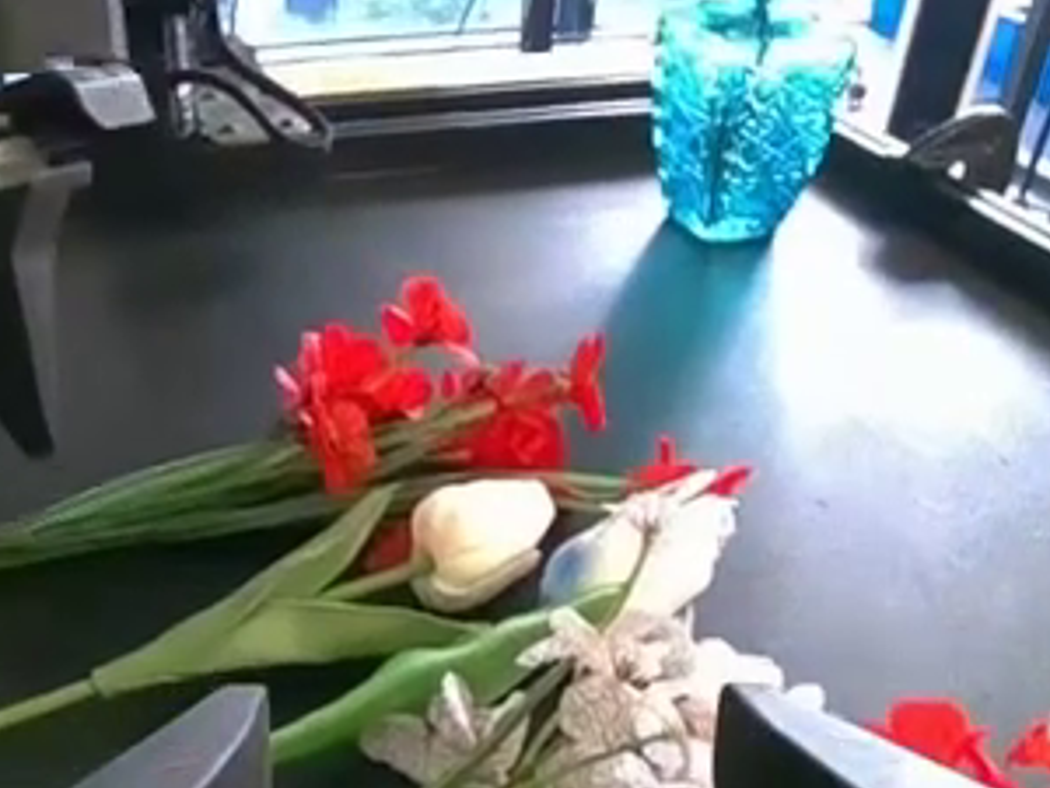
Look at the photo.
The distance between the camera and the white bloom at (477, 520) comes out to 309 mm.
The white bloom at (477, 520) is approximately 33 mm in width.
